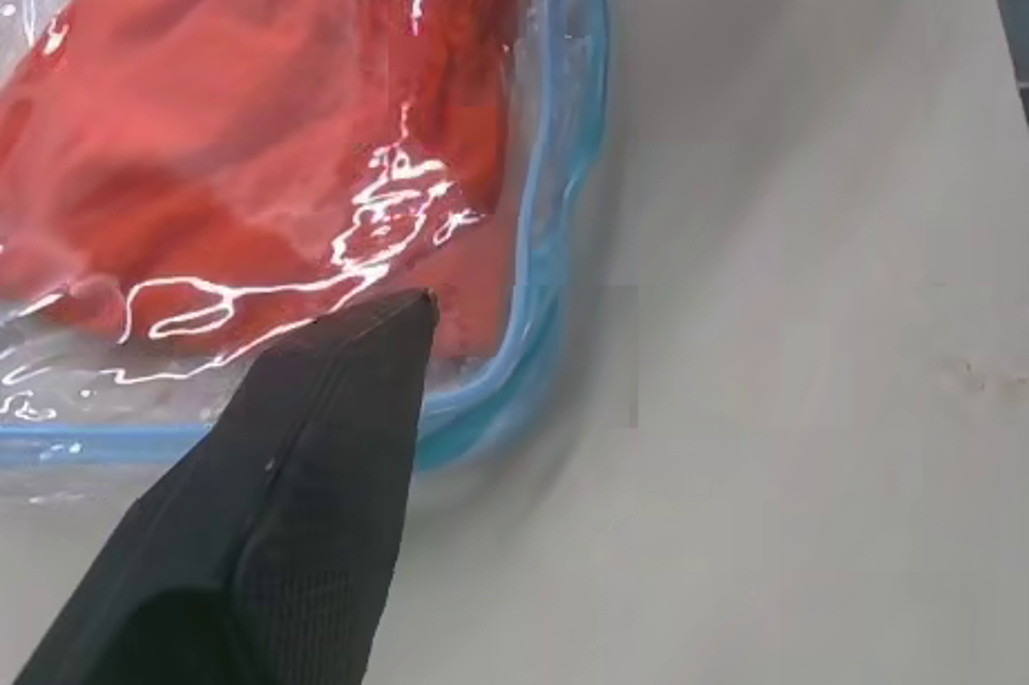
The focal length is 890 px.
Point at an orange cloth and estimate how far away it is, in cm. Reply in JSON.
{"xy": [248, 139], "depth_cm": 23.7}
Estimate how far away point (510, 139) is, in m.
0.254
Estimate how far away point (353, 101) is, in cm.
24.5
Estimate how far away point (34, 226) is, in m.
0.228
